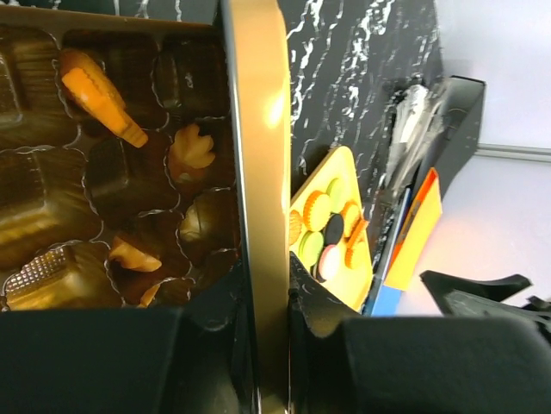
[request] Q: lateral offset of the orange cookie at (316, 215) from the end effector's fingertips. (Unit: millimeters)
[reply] right: 47 millimeters
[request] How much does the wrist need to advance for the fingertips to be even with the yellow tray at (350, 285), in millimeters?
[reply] ~182 millimeters
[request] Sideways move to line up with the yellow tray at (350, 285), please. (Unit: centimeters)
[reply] right: 12 centimeters
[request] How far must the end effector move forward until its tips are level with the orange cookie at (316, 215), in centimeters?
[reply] ~17 centimeters
